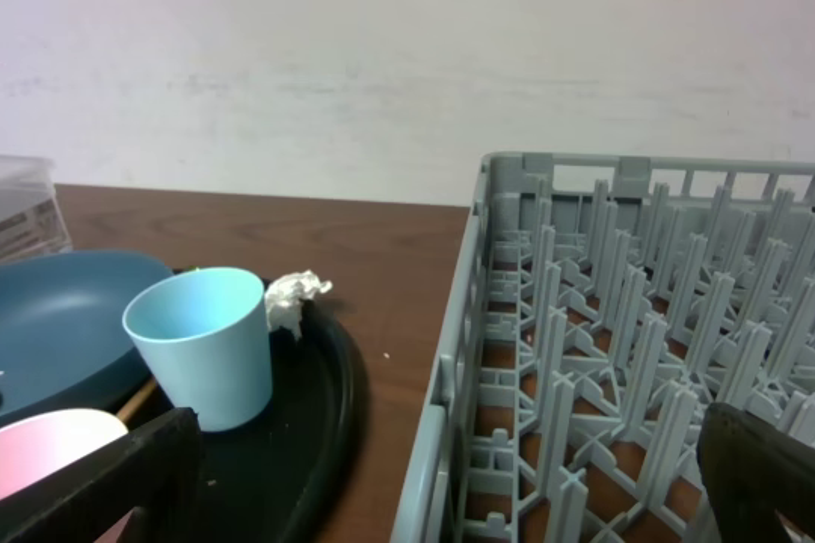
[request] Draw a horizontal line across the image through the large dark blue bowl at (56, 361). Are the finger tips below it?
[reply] Yes.
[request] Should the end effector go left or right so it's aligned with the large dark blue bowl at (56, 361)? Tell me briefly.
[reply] Left, I think.
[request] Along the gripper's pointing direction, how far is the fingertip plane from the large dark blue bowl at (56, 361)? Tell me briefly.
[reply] Looks like 228 millimetres.
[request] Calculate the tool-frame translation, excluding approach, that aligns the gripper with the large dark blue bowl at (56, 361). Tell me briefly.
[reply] Go 297 millimetres left and 143 millimetres down.
